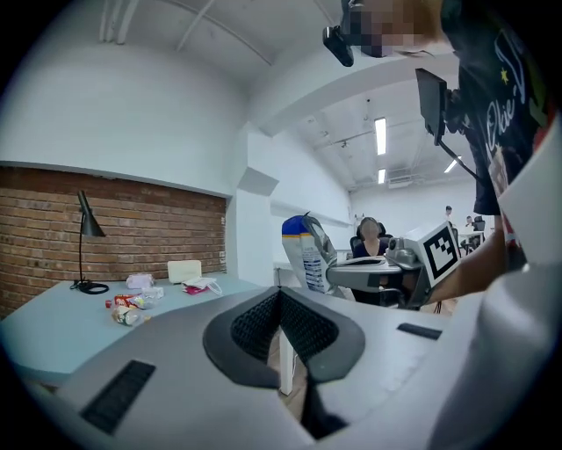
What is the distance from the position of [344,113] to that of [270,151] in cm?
197.2

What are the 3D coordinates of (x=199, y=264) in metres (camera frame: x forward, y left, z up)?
(0.744, 0.501, -0.269)

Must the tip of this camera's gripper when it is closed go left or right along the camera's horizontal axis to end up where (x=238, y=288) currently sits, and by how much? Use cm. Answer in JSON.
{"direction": "left", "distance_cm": 22.9}

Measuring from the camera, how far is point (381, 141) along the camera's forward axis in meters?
2.004

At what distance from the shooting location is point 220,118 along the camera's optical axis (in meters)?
1.044

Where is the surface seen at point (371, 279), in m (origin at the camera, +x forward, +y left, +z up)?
(0.137, -0.115, -0.072)

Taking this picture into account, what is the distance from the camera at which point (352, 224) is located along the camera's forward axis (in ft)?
16.388

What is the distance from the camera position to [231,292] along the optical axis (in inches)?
23.85

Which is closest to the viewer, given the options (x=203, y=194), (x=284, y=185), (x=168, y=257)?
(x=168, y=257)

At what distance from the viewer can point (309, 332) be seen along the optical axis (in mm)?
62

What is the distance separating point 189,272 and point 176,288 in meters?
0.128

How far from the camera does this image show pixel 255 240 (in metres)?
1.164

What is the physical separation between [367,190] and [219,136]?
5.484 m

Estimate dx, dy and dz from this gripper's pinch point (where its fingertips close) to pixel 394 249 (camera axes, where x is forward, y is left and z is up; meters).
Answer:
(0.057, -0.173, 0.010)

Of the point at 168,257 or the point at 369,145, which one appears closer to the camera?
the point at 168,257

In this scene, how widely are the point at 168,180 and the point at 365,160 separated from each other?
14.687 feet

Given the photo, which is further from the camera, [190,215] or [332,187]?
[332,187]

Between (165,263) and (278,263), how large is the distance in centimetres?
107.1

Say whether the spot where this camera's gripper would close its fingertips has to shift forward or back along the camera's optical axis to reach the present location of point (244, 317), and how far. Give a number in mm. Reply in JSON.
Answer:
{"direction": "back", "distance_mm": 48}

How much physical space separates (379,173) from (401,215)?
6.167 feet

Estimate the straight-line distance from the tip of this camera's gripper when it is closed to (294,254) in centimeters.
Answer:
9.8

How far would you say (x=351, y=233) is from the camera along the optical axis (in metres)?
5.081

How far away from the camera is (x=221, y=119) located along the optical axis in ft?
3.456

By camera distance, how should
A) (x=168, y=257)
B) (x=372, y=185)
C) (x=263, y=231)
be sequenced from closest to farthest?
(x=168, y=257) < (x=263, y=231) < (x=372, y=185)

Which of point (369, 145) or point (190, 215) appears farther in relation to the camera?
point (369, 145)

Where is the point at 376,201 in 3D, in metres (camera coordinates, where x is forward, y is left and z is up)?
(4.435, -3.763, 0.772)

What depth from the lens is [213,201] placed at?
109.2cm
